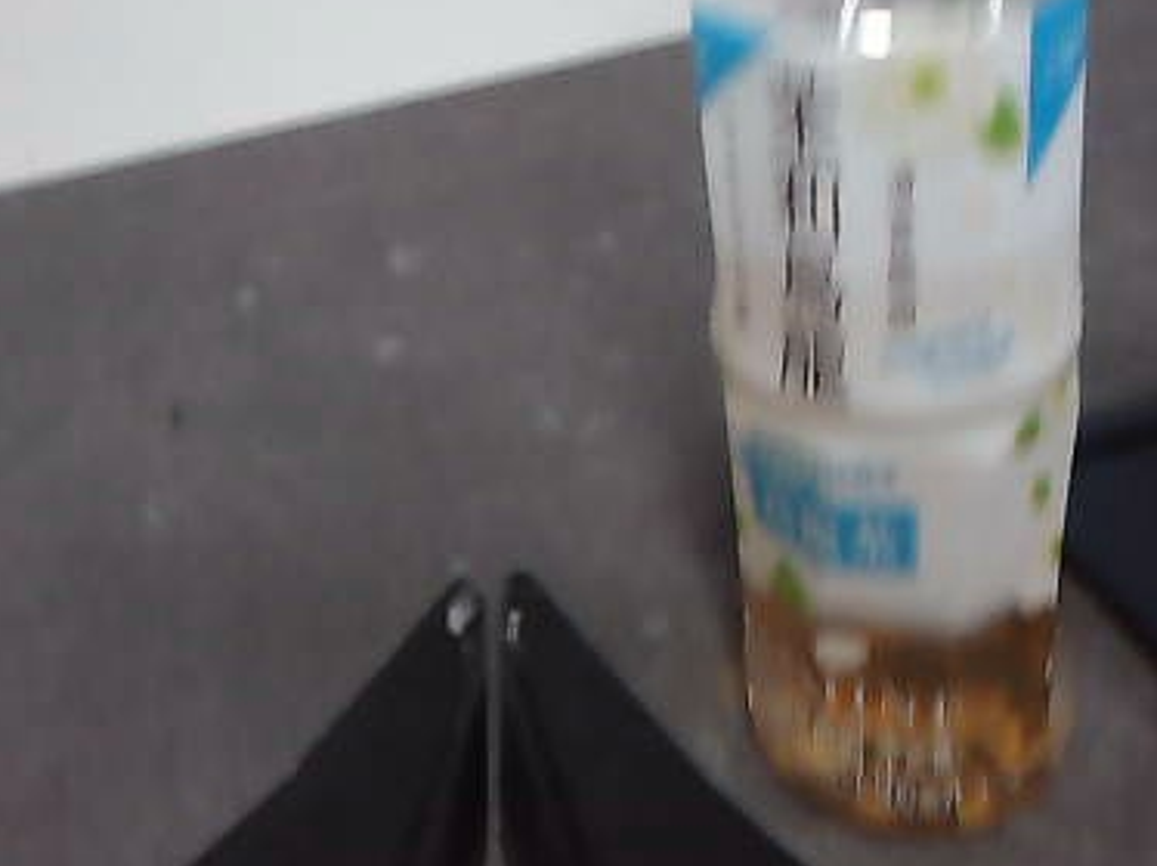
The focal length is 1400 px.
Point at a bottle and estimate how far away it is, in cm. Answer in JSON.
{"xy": [886, 26], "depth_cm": 21.4}
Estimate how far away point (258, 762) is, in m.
0.325
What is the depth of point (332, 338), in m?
0.505
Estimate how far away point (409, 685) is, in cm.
10.0
